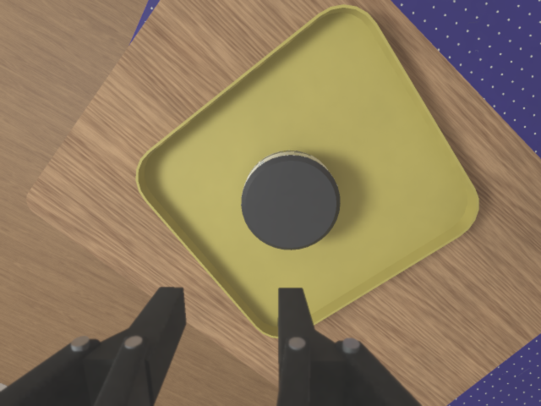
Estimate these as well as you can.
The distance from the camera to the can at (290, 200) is 0.297 metres.
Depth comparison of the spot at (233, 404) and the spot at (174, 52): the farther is the spot at (233, 404).
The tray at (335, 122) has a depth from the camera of 0.312 metres.
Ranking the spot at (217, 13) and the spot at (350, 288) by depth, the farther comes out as the spot at (350, 288).
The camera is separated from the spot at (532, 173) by 0.326 metres.
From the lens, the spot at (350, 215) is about 0.337 metres away.
